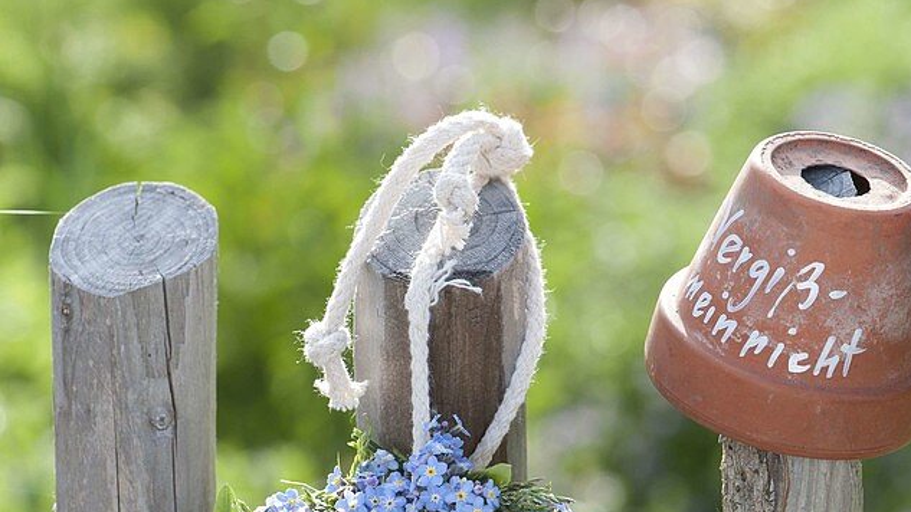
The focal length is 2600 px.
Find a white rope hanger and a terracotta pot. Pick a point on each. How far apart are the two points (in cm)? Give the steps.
White rope hanger: pixel (435, 265), depth ≈ 110.6 cm
Terracotta pot: pixel (803, 307), depth ≈ 109.6 cm
Difference across the image ≈ 15.7 cm
Depth difference = 110.6 − 109.6 = 1.0 cm
Straight-line distance = √(difference across the image² + depth difference²) = √(15.7² + 1.0²) = 15.7 cm
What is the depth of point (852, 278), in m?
1.09
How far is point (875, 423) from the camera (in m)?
1.10
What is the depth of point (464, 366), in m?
1.14
